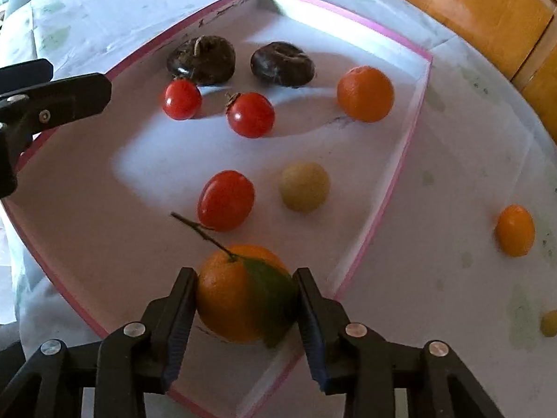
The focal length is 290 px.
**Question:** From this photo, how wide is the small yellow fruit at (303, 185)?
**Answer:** Roughly 26 mm.

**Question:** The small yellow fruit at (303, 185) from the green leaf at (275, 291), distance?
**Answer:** Roughly 64 mm.

